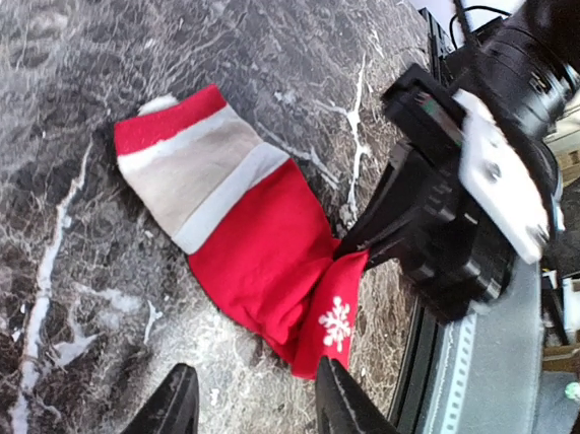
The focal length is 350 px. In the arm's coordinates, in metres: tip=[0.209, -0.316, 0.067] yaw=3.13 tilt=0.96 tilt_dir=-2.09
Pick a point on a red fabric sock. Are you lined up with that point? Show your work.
Red fabric sock: at (234, 201)
Where the gripper would land, going straight down: (177, 356)
Offset right in the picture ≈ 0.020 m
Offset up in the picture ≈ 0.071 m
Picture right, in the arm's axes = (cos(yaw), sin(yaw)) = (cos(3.13), sin(3.13)) = (-1.000, 0.012)
Picture up, in the arm's axes = (-sin(yaw), cos(yaw)) = (-0.012, -1.000)
Move = offset right × picture right + offset up × picture up = 0.020 × (-1.000, 0.012) + 0.071 × (-0.012, -1.000) = (-0.021, -0.071) m
Goal = tip + move = (0.209, -0.316) + (-0.021, -0.071) = (0.188, -0.387) m
Distance to move = √((-0.021)² + (-0.071)²) = 0.074 m
Lined up (within 0.02 m)? 0.074 ≥ 0.02, so no
